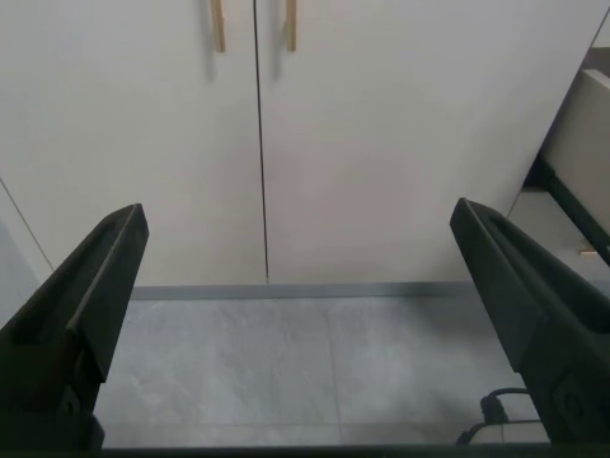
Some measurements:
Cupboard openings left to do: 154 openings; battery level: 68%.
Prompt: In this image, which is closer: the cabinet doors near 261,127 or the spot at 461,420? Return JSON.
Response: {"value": "cabinet doors near 261,127"}

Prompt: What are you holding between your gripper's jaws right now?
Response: Nothing, the gripper is empty.

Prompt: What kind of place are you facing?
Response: You are indoors, facing pale cabinet doors above a grey tiled floor.

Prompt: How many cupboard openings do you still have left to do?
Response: 154 openings

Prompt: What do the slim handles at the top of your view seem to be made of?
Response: They seem to be made of gold-coloured metal.

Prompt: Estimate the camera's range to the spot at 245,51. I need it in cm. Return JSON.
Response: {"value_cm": 49.6}

